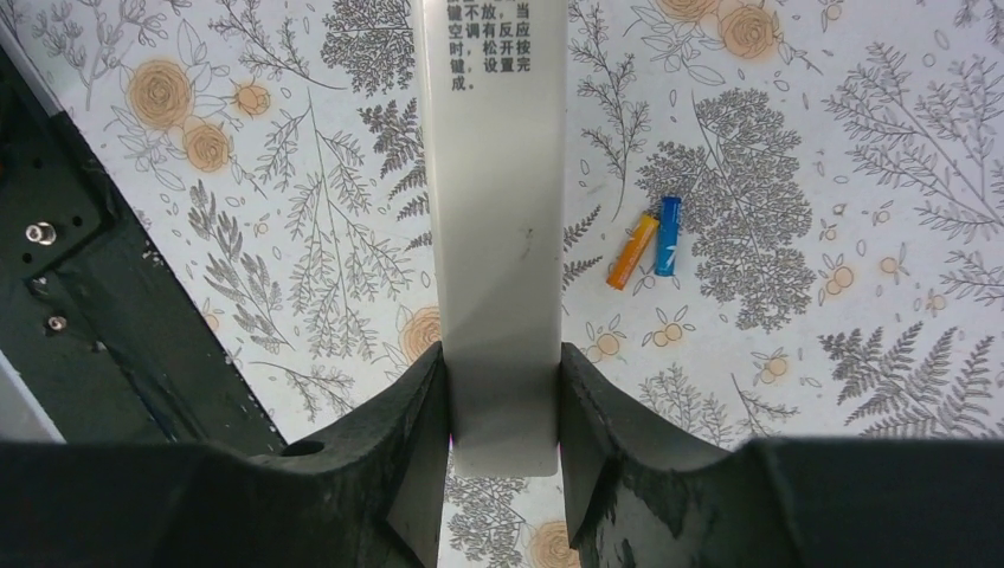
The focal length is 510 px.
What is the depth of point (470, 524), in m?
0.308
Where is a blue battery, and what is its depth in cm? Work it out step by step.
Position in the image: (670, 201)
Edges: (662, 276), (672, 196)
Span in the image = √((672 - 662)² + (276 - 196)²) = 81 px
True span ≈ 4.3 cm
Distance = focal length × true span / span in the image = 510 × 4.3 / 81 = 27.1 cm
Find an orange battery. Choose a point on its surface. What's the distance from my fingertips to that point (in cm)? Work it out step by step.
Where the fingertips would meet: at (504, 352), depth ≈ 14.9 cm
Orange battery: at (647, 227), depth ≈ 27.4 cm
Forward = object depth - fingertip depth = 27.4 - 14.9 = 12.5 cm
Right of the fingertips ≈ 7.6 cm
Down from the fingertips ≈ -5.1 cm
Total distance = √(forward² + right² + down²) = √(12.5² + 7.6² + (-5.1)²) = 15.5 cm
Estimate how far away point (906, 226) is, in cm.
27.3
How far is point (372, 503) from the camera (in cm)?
6.3
